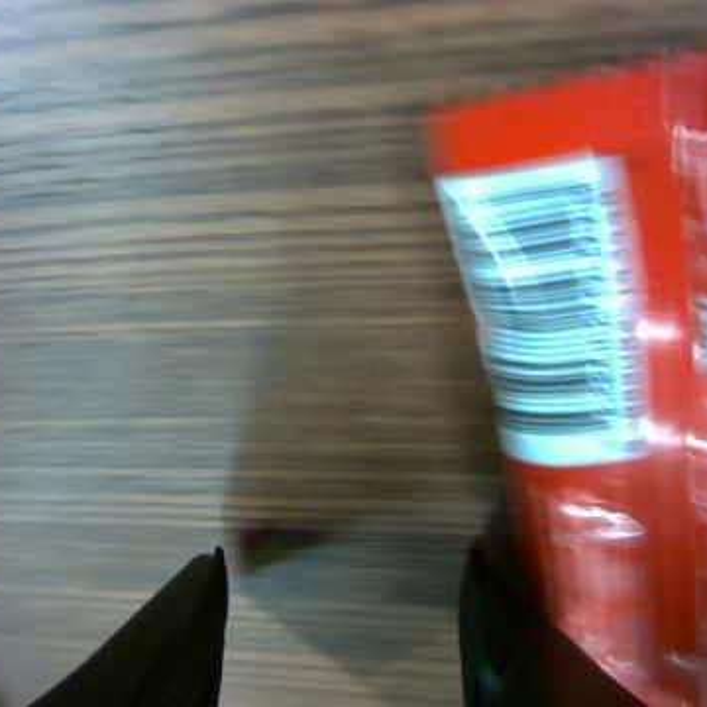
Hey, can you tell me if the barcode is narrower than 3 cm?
yes
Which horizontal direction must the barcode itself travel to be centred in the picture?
left
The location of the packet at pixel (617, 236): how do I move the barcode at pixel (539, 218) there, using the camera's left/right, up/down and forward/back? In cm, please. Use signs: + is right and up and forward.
[0.8, -0.2, -0.1]
